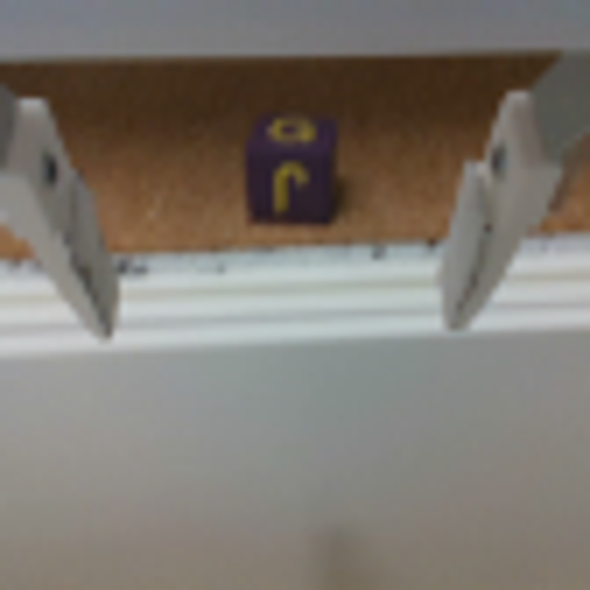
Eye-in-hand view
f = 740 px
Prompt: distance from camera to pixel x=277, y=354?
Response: 270 mm

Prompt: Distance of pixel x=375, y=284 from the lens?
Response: 272 mm

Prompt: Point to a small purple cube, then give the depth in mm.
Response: x=291, y=172, 275 mm

